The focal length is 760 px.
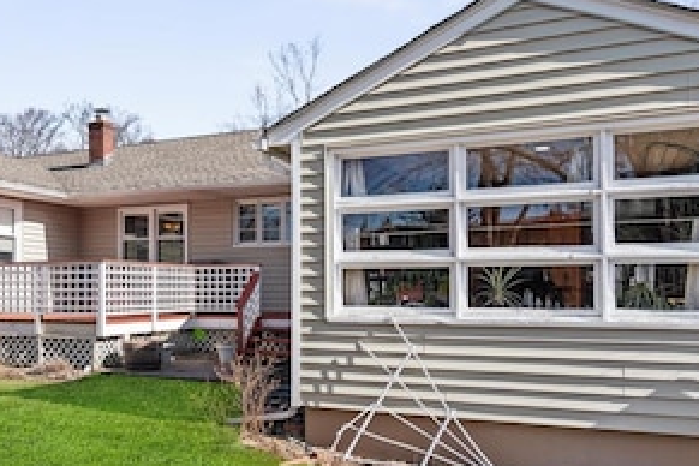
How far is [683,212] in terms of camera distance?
262 inches

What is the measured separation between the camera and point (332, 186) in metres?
7.54

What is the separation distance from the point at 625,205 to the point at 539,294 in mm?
975

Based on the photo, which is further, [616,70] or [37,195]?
[37,195]

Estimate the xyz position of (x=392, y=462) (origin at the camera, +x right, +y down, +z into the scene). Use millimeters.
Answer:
(352, 2058, 6896)

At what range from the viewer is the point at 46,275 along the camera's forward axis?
1239cm

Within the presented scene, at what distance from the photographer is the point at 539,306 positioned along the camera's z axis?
273 inches

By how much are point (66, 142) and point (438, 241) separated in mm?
44333

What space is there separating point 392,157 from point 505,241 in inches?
50.7

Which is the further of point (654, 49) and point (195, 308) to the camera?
point (195, 308)

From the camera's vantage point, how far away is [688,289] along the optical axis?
6598 mm

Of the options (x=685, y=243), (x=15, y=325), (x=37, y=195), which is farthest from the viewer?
(x=37, y=195)

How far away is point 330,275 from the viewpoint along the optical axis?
746cm

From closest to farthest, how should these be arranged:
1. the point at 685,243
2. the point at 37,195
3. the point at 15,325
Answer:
the point at 685,243, the point at 15,325, the point at 37,195

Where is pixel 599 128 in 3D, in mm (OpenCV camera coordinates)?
(1963, -832, 6835)

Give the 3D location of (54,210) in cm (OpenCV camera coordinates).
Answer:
(-658, -53, 1610)

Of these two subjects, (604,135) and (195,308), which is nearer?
(604,135)

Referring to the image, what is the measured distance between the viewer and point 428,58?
729 cm

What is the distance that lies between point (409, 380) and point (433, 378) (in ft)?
0.72

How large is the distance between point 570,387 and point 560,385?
7 centimetres

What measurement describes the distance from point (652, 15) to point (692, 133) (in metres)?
0.98

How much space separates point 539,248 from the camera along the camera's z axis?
6981 mm

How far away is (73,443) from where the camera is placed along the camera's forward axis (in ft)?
22.7
